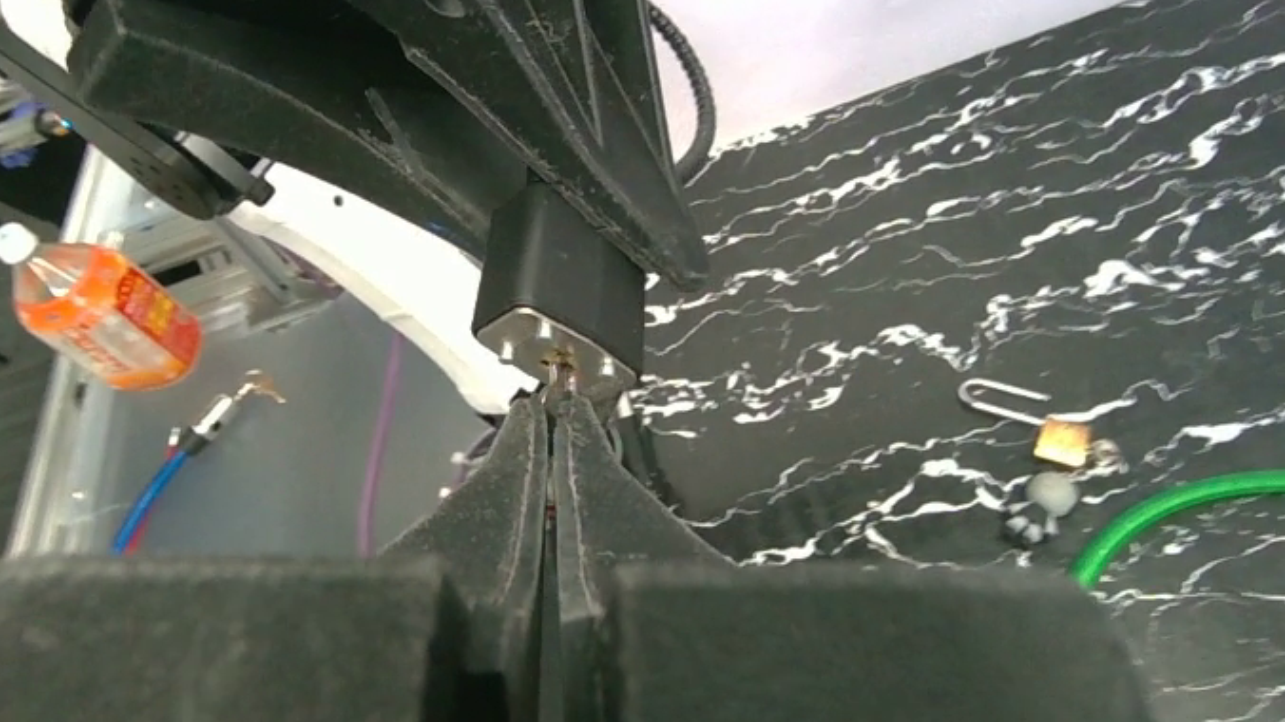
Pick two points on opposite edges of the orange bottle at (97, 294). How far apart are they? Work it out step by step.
True size: about 10.3 cm
Edges: (56, 351), (124, 257)
Size in the image = sqrt((124 - 56)^2 + (351 - 257)^2) = 116 px
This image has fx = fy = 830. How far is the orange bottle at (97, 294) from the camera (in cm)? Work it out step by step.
Distance = focal length * true size / size in the image = 830 * 10.3 / 116 = 73.7 cm
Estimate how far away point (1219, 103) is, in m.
0.64
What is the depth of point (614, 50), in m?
0.19
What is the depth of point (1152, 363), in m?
0.54
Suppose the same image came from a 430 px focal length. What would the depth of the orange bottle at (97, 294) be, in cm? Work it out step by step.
Distance = focal length * true size / size in the image = 430 * 10.3 / 116 = 38.2 cm
